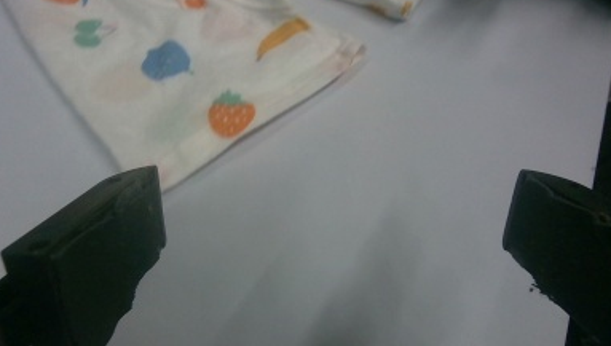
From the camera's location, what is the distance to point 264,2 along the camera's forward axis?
230 mm

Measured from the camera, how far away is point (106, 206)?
0.07 m

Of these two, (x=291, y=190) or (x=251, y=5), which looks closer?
(x=291, y=190)

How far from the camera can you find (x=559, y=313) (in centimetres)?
14.9

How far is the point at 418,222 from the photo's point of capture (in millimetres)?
162

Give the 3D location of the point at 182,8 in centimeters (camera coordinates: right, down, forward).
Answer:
(-7.9, -10.5, 21.8)

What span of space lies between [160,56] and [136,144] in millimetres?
62

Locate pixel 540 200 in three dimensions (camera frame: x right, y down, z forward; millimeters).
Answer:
(52, 6, 76)

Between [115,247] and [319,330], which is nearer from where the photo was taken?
[115,247]

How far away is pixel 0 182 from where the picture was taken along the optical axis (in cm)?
14.6

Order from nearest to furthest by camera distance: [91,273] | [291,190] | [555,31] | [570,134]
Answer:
[91,273] → [291,190] → [570,134] → [555,31]

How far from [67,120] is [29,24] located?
0.277ft

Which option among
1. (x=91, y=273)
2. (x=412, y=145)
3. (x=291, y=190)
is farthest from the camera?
(x=412, y=145)

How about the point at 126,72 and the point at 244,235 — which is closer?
the point at 244,235

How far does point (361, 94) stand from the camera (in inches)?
7.99

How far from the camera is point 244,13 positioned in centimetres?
22.4

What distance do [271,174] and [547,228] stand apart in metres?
0.11

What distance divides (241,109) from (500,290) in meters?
0.15

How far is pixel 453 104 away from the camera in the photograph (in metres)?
0.21

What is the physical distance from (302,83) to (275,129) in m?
0.04

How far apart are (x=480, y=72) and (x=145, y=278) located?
0.757 ft

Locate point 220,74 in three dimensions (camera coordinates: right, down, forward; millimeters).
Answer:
(-48, -56, 194)

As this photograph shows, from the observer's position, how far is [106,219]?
2.58 inches
